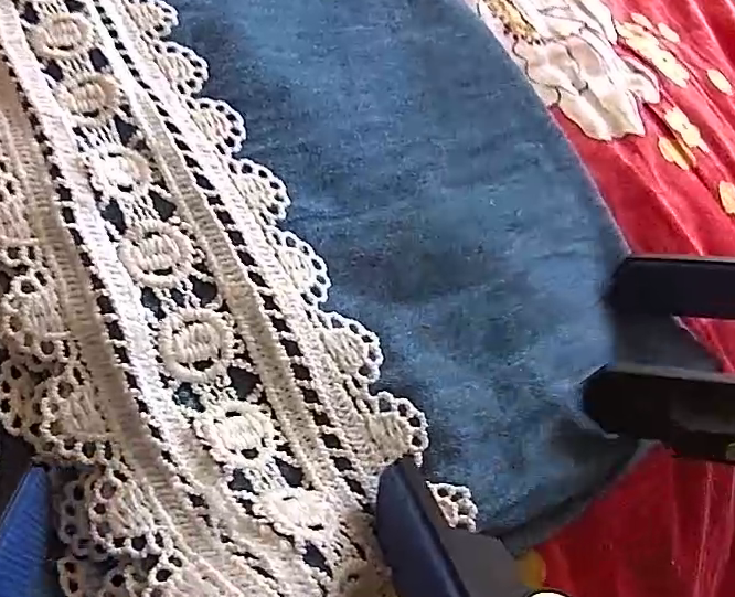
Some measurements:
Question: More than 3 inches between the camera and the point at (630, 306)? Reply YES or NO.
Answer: YES.

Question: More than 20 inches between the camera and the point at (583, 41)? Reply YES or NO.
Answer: NO.

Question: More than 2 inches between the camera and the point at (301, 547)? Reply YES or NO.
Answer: YES.

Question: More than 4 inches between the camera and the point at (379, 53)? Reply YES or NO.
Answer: YES.

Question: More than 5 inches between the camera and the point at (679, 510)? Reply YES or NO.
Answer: YES.

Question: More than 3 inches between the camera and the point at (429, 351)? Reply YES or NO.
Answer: YES.

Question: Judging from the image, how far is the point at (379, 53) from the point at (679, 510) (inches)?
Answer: It's about 6.1 inches.

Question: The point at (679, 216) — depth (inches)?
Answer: The camera is 8.7 inches from the point at (679, 216).

